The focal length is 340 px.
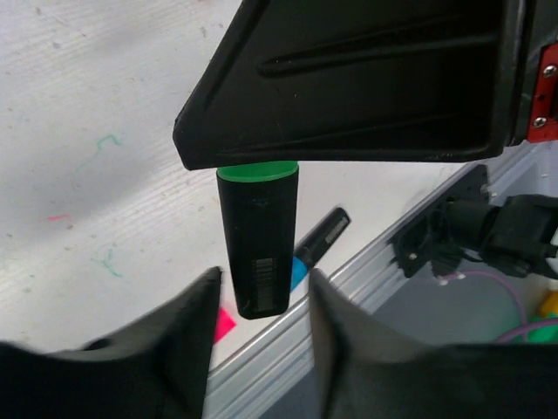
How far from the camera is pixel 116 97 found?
23.3cm

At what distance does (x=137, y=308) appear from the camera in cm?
27.7

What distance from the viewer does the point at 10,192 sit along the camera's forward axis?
215 millimetres

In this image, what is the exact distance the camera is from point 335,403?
0.069m

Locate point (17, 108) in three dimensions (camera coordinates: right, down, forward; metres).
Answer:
(-0.164, -0.064, 0.206)

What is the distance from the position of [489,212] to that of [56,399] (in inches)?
18.06

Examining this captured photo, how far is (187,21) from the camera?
0.245 meters

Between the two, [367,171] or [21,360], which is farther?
[367,171]

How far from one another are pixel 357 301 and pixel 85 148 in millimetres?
332

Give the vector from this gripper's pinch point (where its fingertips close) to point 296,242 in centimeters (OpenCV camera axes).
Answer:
(2.0, 0.6, 20.0)

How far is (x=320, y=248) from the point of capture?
1.143 ft

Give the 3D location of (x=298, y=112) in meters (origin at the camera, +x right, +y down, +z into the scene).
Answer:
(0.003, -0.024, 0.082)

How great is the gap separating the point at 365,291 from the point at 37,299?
0.335 metres

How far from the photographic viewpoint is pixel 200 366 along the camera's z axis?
95 millimetres

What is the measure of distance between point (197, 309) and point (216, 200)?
203 mm

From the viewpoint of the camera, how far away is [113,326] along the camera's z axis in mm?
270

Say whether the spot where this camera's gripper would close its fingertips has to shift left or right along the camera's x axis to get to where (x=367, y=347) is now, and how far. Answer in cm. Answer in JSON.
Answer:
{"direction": "right", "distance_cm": 2.4}

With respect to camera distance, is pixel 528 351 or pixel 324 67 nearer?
pixel 528 351

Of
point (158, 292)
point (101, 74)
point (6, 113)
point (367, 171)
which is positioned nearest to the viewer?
point (6, 113)

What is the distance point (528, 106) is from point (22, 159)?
0.856ft

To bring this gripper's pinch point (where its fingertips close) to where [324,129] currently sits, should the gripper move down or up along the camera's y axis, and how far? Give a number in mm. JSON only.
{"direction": "up", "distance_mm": 45}

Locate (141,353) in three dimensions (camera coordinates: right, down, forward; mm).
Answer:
(-26, 25, 61)

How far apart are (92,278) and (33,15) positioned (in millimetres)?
174

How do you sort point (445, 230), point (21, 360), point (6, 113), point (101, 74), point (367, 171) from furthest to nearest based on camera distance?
point (445, 230) > point (367, 171) > point (101, 74) > point (6, 113) > point (21, 360)

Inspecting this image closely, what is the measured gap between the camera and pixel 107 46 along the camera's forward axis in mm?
223

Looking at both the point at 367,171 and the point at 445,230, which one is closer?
the point at 367,171

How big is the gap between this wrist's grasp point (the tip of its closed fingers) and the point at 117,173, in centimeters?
15.8
